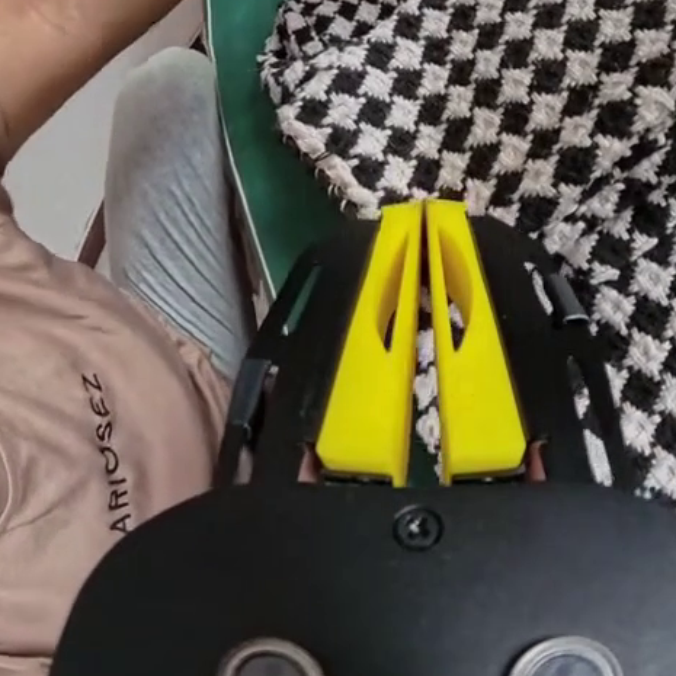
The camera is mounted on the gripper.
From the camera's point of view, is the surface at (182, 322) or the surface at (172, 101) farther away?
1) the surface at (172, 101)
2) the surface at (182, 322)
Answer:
2
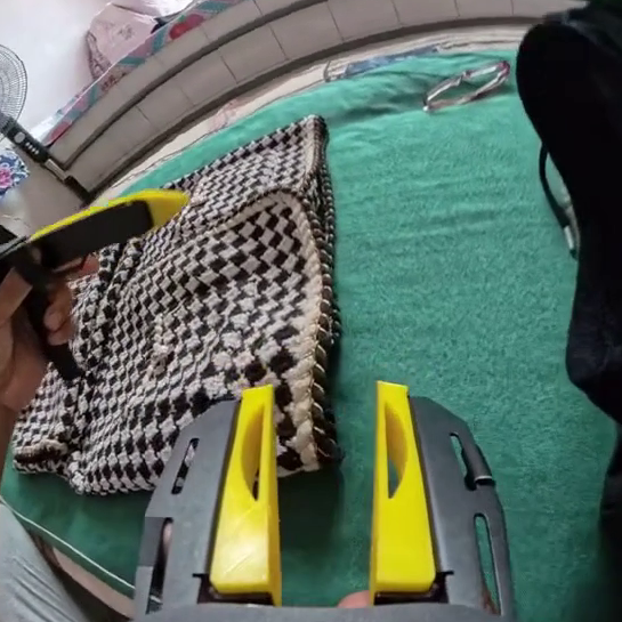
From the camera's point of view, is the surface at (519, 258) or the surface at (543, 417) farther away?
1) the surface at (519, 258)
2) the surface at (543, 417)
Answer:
1
